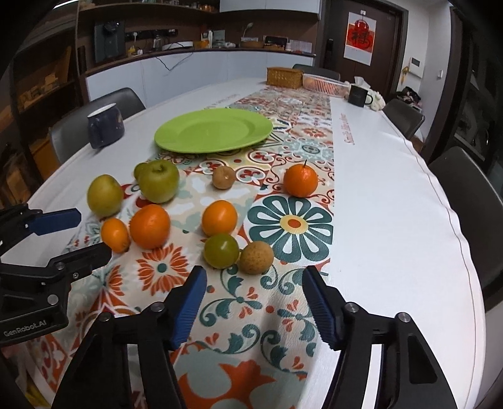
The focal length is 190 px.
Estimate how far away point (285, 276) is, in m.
0.16
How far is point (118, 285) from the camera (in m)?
0.14
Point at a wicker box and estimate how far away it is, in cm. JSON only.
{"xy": [278, 75], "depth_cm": 74.9}
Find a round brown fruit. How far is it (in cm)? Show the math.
Position in the image: (224, 175)
Edge pixels: (223, 165), (223, 189)
Size in pixels = 189 - 165 = 24 px
Actual size ~ 2.7 cm
Depth = focal length * actual size / size in pixels = 190 * 2.7 / 24 = 21.4 cm
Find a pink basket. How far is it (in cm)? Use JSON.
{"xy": [315, 83], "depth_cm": 74.3}
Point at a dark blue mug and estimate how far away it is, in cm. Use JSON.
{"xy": [105, 125], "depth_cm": 29.5}
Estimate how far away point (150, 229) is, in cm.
14.9
